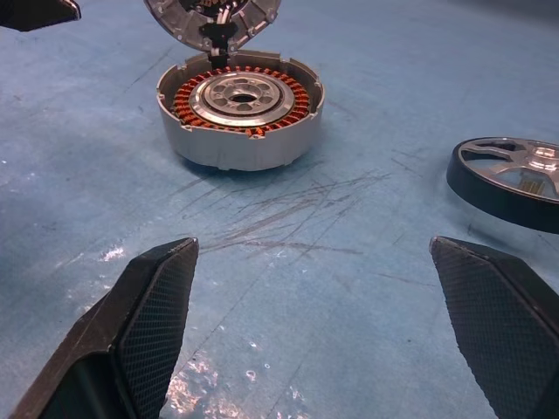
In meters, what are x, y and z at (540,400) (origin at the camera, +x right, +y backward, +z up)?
(0.049, -0.063, -0.035)

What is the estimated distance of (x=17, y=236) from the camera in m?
0.165

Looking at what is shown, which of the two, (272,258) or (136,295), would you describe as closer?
(136,295)

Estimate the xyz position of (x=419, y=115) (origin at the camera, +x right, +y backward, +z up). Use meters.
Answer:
(0.105, -0.250, 0.069)

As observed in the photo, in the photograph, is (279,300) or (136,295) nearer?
(136,295)

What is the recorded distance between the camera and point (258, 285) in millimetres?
159

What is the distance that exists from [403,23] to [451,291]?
343 mm

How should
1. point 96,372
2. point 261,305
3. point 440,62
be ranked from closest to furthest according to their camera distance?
point 96,372, point 261,305, point 440,62

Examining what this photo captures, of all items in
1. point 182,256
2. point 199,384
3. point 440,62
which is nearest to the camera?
point 182,256

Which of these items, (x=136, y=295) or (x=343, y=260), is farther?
(x=343, y=260)

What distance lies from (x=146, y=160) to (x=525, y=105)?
28.5cm

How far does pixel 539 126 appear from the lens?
0.823ft

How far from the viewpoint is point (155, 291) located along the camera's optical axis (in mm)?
73

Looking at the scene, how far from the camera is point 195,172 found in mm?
201

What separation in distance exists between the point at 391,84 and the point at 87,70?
238 millimetres

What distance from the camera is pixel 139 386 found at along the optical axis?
0.065 meters

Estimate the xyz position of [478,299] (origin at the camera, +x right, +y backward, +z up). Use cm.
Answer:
(4.8, -8.0, -2.1)

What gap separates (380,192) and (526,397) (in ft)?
0.470

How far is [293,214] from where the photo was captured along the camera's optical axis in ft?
0.611

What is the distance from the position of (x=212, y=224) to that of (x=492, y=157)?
17.1 centimetres

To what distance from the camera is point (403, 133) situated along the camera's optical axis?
0.774ft

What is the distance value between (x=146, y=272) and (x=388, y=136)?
0.200 m

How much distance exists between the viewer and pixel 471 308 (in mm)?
83
